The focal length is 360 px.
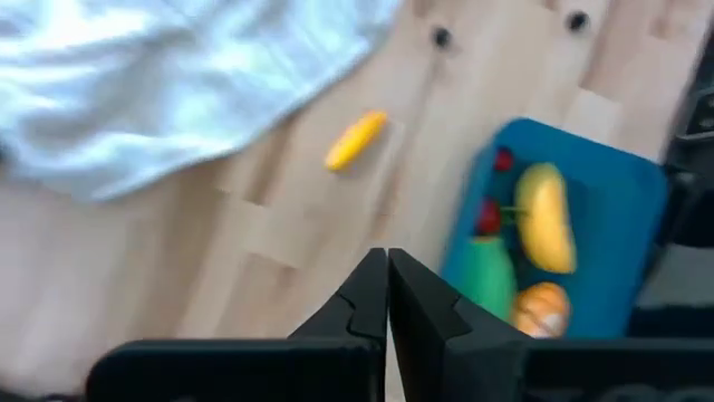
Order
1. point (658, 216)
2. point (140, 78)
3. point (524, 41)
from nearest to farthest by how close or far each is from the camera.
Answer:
point (658, 216) → point (140, 78) → point (524, 41)

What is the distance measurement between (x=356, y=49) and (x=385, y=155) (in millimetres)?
97

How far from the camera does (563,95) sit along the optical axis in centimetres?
32.5

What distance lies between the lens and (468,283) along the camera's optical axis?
0.275 metres

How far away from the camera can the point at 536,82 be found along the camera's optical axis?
32.5 cm

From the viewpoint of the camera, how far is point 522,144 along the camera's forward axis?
28.7cm

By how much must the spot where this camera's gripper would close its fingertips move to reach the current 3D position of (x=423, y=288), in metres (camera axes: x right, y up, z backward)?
(0.004, 0.001, 0.032)

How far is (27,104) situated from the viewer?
0.251 meters

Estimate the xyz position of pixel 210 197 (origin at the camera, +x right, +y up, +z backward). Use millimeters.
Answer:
(-129, 6, -313)

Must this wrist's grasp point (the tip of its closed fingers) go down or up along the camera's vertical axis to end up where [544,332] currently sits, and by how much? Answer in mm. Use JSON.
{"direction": "down", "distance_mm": 81}

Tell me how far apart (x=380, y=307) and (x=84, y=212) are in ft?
1.119

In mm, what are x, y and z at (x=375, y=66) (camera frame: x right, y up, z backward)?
(14, 122, -321)

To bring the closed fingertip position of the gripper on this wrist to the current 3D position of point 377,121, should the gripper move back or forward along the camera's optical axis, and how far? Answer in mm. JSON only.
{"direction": "forward", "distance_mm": 201}

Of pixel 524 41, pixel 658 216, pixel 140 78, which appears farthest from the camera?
pixel 524 41

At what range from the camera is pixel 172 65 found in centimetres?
30.6

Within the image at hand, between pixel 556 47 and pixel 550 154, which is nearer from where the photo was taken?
pixel 550 154

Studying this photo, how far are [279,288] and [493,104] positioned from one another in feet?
0.820

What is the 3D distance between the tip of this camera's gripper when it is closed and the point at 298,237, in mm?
215

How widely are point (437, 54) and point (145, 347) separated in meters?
0.336

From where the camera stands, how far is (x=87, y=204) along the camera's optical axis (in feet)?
1.015

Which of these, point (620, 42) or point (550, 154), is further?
point (620, 42)

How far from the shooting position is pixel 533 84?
324mm

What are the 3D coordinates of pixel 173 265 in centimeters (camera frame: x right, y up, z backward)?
(-16.1, -5.3, -31.1)

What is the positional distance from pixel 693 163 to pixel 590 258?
0.405 feet

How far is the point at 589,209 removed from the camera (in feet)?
1.022

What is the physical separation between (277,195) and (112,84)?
0.157 m

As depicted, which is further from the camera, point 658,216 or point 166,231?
point 166,231
